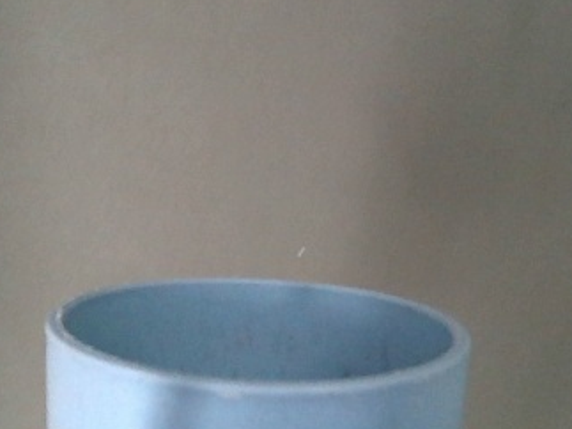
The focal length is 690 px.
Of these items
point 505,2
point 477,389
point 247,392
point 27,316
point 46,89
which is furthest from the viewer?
point 477,389

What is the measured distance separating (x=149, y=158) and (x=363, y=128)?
16.5cm

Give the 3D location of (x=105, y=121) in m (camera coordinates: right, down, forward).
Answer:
(-0.134, -0.069, 0.511)

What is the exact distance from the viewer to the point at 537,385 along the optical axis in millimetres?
664

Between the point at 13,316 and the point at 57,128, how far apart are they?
0.21 meters

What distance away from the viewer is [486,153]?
0.52m

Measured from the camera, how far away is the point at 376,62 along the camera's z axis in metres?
0.48

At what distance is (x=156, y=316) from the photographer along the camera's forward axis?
0.16m

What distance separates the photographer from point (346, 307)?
16.1 centimetres

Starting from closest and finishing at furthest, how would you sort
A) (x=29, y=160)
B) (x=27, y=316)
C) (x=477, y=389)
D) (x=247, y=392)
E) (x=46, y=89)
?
1. (x=247, y=392)
2. (x=46, y=89)
3. (x=29, y=160)
4. (x=27, y=316)
5. (x=477, y=389)

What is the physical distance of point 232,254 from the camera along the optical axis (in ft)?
1.90

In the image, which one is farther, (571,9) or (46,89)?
(46,89)

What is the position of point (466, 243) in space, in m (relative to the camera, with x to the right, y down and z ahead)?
(0.150, 0.024, 0.568)

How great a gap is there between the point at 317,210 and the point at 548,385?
12.15 inches

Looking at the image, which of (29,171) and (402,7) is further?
(29,171)

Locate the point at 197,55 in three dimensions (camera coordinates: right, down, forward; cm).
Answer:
(-6.2, -11.0, 48.1)

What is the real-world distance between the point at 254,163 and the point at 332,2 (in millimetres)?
136

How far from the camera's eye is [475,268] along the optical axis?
582 mm

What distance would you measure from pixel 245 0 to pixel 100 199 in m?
0.20

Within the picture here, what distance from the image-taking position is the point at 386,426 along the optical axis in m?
0.10

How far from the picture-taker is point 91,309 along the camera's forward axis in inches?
5.57

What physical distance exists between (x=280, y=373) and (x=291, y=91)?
0.35 m
